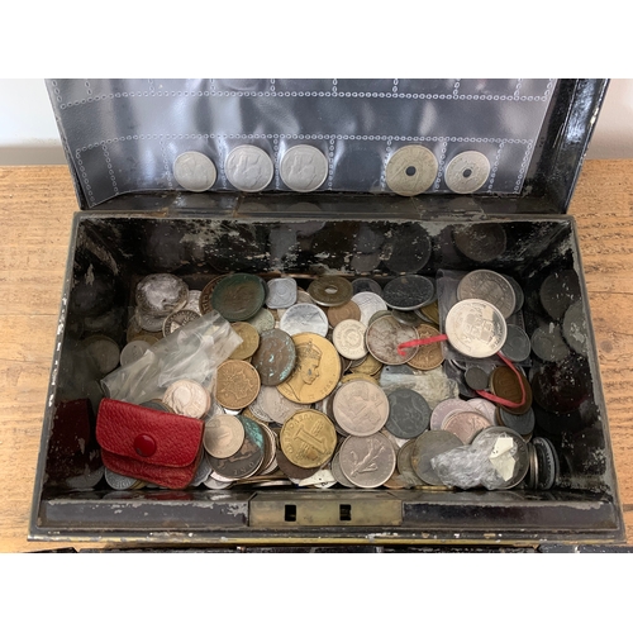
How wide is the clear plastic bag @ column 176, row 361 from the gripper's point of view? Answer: Around 4.4 cm across.
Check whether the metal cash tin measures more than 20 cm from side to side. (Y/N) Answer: Y
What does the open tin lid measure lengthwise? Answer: Somewhere around 28.9 cm.
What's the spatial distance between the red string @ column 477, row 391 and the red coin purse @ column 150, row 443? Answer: My estimate is 19.4 cm.
